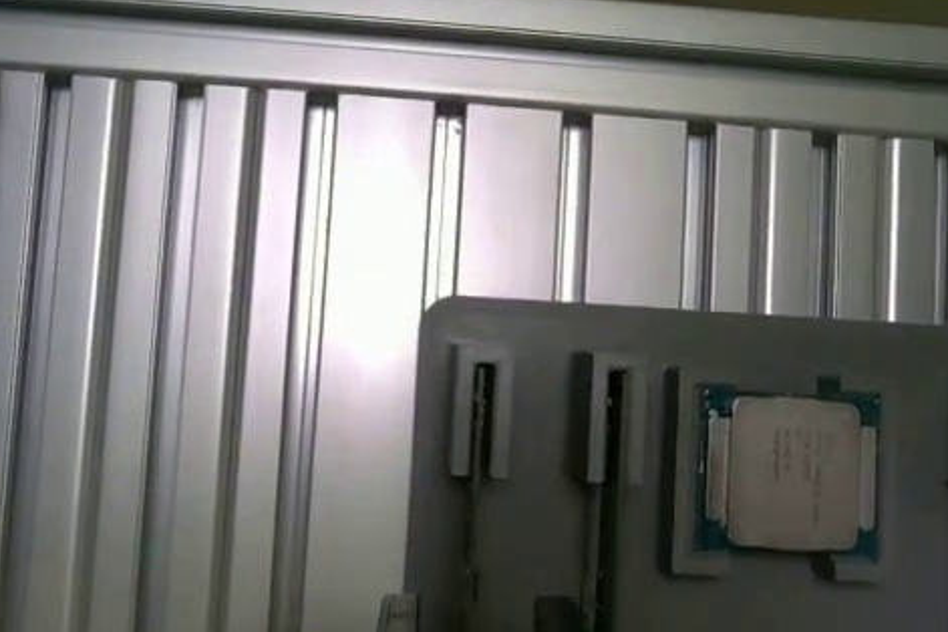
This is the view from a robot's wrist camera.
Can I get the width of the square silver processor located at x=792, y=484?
~4.8 cm
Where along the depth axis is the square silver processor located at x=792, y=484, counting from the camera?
~22.0 cm
